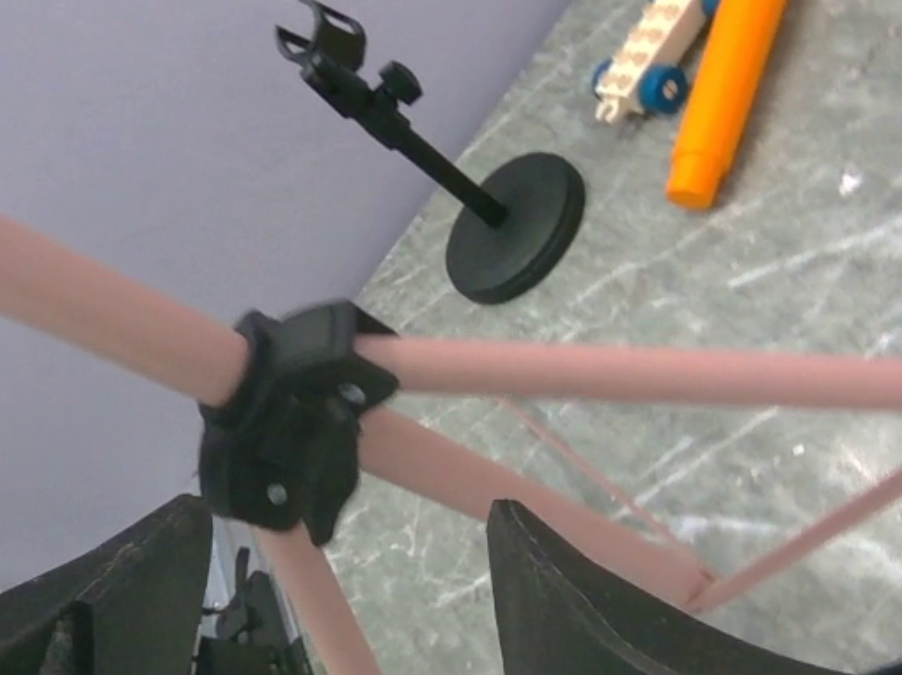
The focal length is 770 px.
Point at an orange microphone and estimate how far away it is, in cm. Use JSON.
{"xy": [718, 93], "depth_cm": 41.4}
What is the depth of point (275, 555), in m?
0.197
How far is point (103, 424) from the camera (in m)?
0.733
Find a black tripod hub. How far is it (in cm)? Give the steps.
Position in the image: (293, 429)
Opposite edges: (250, 524), (338, 301)
Apparent span = sqrt((338 - 250)^2 + (524 - 301)^2) = 240 px
True span: about 5.8 cm
Distance = focal length * true span / apparent span = 770 * 5.8 / 240 = 18.6 cm
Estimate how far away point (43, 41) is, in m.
0.543
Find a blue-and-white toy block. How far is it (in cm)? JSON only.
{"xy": [656, 45], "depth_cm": 46.5}
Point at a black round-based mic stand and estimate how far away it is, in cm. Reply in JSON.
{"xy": [502, 193], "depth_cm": 54.7}
